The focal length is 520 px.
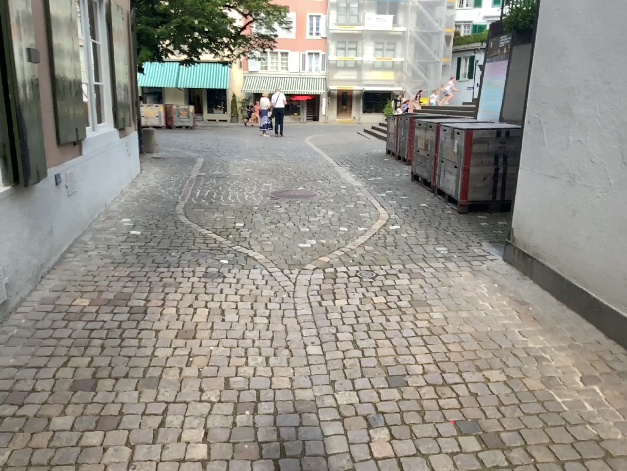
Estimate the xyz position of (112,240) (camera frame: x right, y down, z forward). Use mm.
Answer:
(-1704, 41, 4520)

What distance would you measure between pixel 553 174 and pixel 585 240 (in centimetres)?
58

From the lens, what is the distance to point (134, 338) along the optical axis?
292cm

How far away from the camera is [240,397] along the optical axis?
96.1 inches

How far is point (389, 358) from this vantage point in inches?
111

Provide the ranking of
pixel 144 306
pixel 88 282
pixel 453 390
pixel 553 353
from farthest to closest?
pixel 88 282
pixel 144 306
pixel 553 353
pixel 453 390

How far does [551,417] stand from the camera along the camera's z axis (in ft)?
7.59

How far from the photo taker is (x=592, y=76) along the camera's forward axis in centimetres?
314

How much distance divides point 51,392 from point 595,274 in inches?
119

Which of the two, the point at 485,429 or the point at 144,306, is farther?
the point at 144,306

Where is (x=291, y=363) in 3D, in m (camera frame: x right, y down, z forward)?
(-0.09, 0.68, 2.77)

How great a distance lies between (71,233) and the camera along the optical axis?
14.0ft

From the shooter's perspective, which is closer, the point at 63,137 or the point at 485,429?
the point at 485,429

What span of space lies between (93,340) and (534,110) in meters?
3.32

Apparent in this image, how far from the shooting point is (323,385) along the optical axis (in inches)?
101

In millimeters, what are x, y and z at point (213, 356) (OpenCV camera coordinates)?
(-513, 645, 2795)

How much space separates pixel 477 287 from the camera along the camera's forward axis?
12.2ft

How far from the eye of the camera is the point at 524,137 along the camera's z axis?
3.91 m

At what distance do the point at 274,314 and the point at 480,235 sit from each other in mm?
2427

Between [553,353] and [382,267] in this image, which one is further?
[382,267]

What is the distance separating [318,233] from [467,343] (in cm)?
228

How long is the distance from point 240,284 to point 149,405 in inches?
59.9

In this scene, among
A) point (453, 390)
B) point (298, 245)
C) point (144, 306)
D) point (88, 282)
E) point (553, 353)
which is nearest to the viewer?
point (453, 390)
